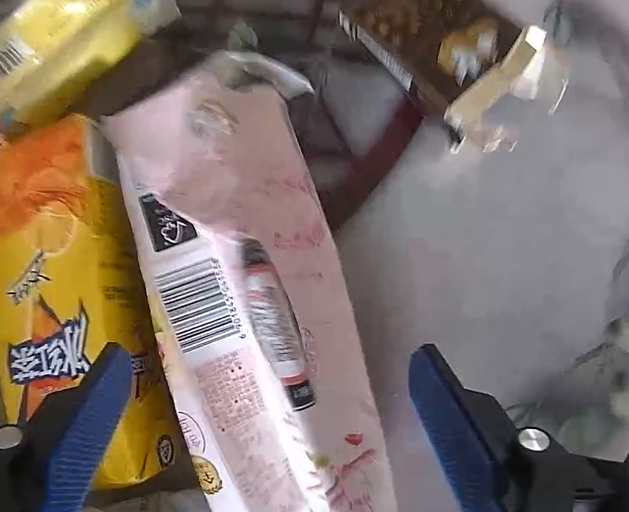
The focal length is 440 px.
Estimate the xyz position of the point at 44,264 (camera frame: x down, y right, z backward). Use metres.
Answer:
(0.004, -0.087, -0.122)

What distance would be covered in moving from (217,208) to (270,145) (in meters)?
0.028

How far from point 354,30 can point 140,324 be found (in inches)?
5.44

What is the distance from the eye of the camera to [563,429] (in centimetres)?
14.0

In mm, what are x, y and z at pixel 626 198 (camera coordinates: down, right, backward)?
(-23, 136, -152)

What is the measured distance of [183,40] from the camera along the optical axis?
180 millimetres

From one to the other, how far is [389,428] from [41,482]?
118mm

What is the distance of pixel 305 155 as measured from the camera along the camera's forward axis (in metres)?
0.165

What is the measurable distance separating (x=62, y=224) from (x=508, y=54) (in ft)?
0.535

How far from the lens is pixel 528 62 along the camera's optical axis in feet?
0.423

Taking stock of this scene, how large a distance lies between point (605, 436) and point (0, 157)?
0.870 feet

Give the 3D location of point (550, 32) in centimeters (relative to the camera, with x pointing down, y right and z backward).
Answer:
(-10.4, 11.6, -16.7)

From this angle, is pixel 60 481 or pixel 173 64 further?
pixel 173 64

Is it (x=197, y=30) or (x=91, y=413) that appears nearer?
(x=91, y=413)

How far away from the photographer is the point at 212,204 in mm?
116

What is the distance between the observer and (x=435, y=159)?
16.1 cm

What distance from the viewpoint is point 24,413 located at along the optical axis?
0.387ft

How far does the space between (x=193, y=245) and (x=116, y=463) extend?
0.073m

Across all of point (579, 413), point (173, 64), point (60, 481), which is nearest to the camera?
point (60, 481)

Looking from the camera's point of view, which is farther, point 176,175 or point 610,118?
point 610,118

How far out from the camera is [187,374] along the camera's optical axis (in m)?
0.113

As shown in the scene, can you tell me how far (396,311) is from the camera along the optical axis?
153 millimetres

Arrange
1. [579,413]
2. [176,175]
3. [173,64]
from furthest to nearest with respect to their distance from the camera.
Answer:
[173,64] → [579,413] → [176,175]
